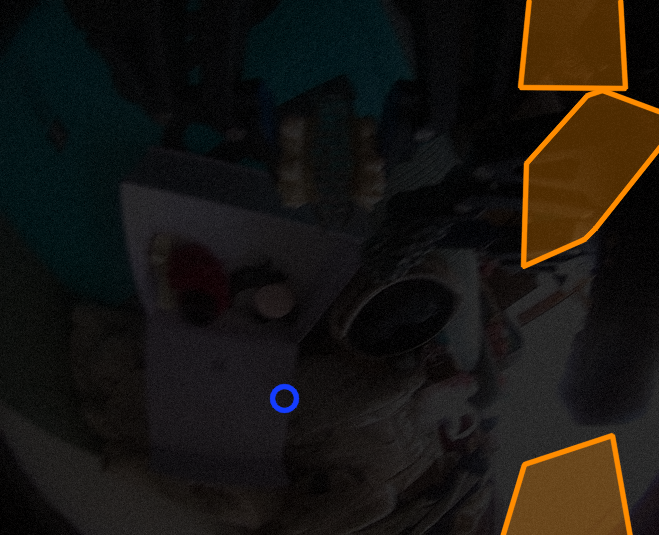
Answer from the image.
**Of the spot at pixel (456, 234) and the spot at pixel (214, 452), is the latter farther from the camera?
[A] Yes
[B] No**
A

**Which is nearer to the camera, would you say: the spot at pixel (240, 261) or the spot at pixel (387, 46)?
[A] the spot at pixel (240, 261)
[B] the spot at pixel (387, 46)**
B

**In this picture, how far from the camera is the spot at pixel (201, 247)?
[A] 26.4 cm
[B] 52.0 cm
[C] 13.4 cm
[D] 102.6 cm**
A

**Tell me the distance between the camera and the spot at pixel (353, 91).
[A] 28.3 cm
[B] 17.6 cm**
B

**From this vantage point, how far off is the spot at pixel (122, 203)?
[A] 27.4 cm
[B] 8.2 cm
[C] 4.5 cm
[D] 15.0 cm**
D

